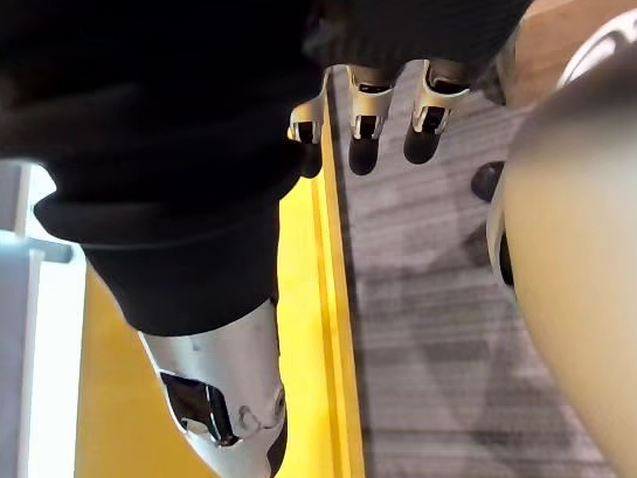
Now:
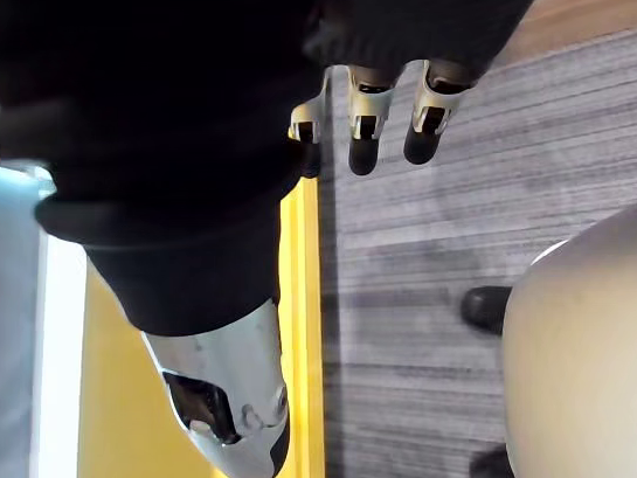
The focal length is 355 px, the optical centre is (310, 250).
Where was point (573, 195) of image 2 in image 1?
hidden
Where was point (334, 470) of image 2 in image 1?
out of view
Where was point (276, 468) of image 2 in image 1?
on the gripper
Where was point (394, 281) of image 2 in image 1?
[432, 345]
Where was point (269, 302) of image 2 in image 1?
on the gripper
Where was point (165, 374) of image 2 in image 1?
on the gripper
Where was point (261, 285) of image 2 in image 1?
on the gripper
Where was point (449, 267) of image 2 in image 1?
[492, 327]
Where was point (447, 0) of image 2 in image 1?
on the gripper
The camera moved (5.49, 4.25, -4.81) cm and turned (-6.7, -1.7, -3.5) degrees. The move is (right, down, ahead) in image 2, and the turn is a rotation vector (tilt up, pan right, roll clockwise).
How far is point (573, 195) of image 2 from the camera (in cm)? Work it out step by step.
Match in image 1: hidden, so can't triangulate
Estimated depth ≈ 52.1 cm
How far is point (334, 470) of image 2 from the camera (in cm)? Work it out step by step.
Match in image 1: out of view, so can't triangulate
Estimated depth ≈ 62.7 cm
